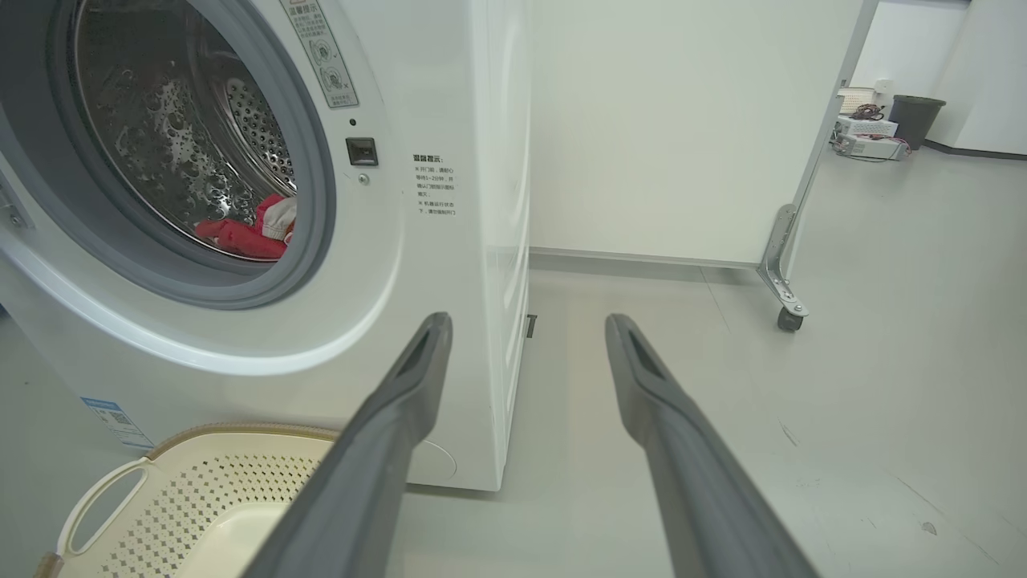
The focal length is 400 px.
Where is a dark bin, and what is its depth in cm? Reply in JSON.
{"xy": [915, 109], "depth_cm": 204.5}
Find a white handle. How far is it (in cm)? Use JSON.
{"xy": [140, 464], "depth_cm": 39.8}
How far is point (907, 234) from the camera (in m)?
1.20
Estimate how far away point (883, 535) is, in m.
0.47
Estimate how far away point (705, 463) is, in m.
0.06
